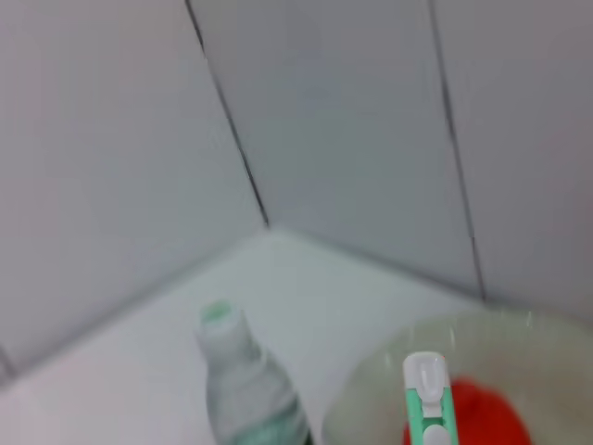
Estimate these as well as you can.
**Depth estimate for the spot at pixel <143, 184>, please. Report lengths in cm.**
76.4 centimeters

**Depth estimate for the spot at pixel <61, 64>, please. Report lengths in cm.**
66.7 centimeters

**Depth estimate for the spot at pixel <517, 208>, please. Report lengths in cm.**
48.4 centimeters

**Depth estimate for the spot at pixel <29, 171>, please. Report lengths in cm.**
67.9 centimeters

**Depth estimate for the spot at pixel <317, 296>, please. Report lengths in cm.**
63.1 centimeters

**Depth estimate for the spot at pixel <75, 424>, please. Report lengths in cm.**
56.7 centimeters

